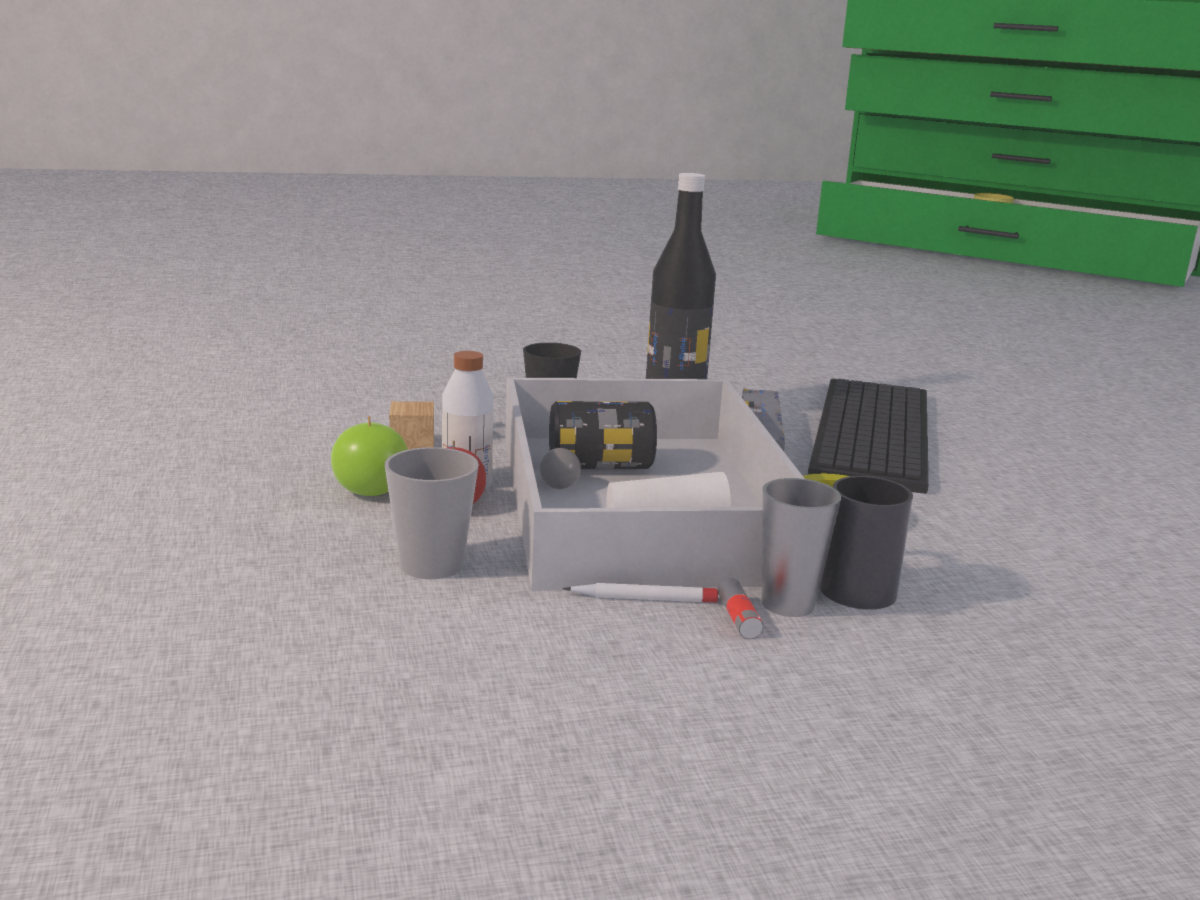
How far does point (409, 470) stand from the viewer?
1055 mm

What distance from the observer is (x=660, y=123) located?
11.433 feet

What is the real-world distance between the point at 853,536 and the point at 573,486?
34.3 cm

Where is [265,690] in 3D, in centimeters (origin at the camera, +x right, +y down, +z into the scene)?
(-24.4, 17.6, 85.7)

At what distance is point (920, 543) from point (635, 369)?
0.609 m

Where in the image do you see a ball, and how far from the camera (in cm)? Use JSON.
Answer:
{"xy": [560, 468], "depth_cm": 120.9}

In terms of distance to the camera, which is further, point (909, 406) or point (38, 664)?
point (909, 406)

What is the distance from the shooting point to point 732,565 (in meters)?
1.041

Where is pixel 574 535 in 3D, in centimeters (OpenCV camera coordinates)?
(-2.2, 7.4, 100.9)

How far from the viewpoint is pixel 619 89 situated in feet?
11.217

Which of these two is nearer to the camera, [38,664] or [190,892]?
[190,892]

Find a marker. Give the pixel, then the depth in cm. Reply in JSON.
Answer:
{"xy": [648, 592], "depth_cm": 101.1}

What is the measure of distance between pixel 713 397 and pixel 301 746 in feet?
2.381

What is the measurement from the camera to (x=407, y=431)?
51.06 inches

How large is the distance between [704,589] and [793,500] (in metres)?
0.109

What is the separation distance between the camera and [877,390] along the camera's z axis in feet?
5.188

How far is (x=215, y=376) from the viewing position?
5.047ft

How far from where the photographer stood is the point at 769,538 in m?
0.985

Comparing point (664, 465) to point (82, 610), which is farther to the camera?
point (664, 465)
